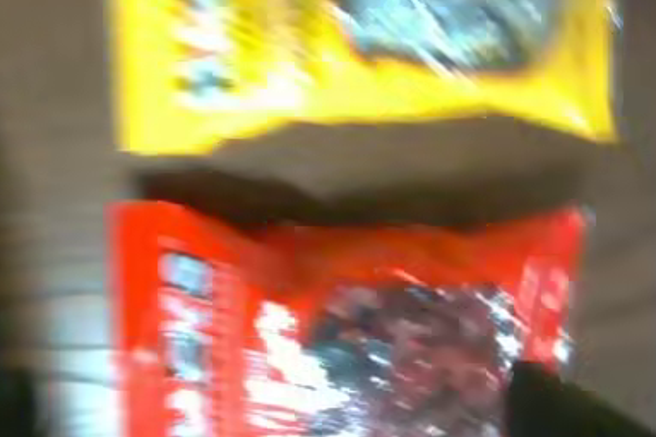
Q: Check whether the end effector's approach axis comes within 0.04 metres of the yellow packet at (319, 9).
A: No
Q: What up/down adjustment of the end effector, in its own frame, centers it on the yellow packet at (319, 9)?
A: In the end effector's frame, the vertical correction needed to align with the yellow packet at (319, 9) is 5.4 centimetres up.
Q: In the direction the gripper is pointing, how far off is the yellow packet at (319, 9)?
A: The approach-axis offset between the TCP and the yellow packet at (319, 9) is 11.3 centimetres.
